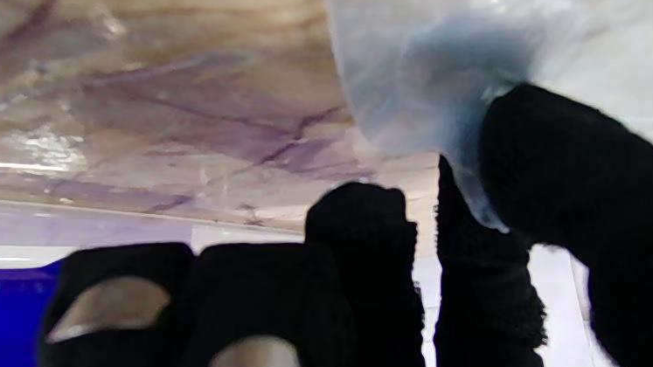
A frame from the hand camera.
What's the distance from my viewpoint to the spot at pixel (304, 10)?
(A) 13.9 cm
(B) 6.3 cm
B
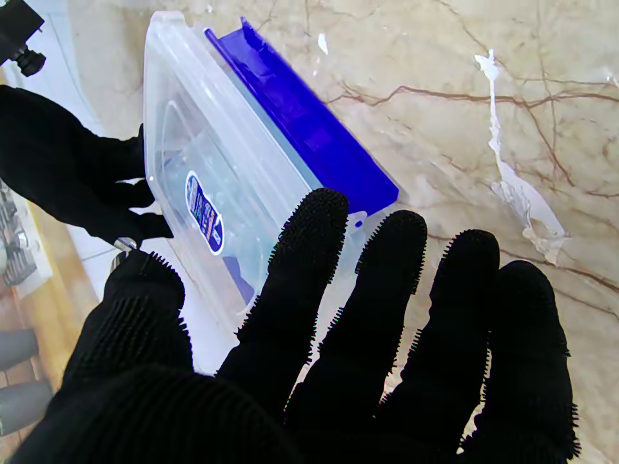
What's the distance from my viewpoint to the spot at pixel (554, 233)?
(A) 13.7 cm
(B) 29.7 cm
A
